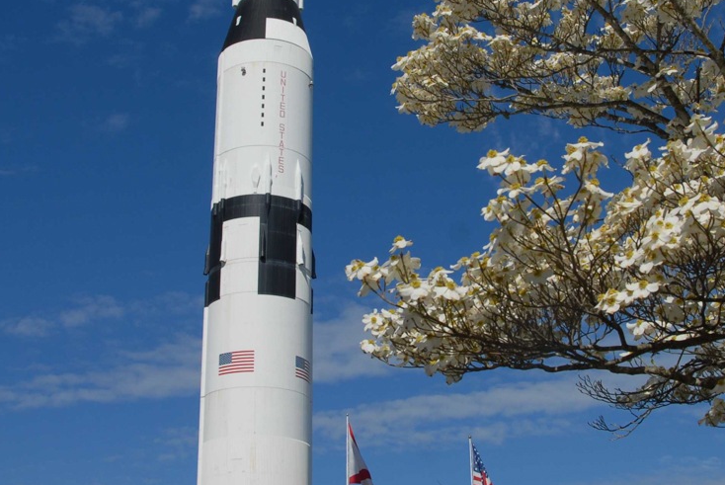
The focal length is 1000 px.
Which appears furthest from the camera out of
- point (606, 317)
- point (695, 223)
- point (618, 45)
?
point (618, 45)

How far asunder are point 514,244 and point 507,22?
325 centimetres

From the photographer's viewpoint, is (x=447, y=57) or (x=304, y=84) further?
(x=304, y=84)

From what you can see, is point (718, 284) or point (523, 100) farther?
point (523, 100)

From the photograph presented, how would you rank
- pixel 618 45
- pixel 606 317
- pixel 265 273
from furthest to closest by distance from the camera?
pixel 265 273 > pixel 618 45 > pixel 606 317

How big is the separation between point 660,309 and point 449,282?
1.47 metres

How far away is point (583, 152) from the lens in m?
6.58

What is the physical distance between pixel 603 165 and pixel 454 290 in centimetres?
135

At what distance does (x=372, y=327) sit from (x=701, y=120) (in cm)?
280

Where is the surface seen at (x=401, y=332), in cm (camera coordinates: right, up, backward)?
(29, -66, -744)

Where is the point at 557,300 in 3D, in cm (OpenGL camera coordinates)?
(139, -41, -711)

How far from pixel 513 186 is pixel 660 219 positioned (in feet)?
3.33

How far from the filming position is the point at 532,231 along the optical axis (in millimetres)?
6813

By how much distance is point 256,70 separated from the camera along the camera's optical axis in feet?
74.8

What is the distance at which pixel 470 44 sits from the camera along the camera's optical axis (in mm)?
9531

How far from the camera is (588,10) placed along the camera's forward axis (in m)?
9.47

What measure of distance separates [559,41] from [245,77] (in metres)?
14.9

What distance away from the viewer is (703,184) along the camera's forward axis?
634 cm

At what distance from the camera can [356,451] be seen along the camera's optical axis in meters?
23.5

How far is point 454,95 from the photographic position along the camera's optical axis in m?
9.85

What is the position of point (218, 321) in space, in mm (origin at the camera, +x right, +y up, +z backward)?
(-2981, -1629, -21270)

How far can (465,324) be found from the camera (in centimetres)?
733

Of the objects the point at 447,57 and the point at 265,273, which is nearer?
the point at 447,57
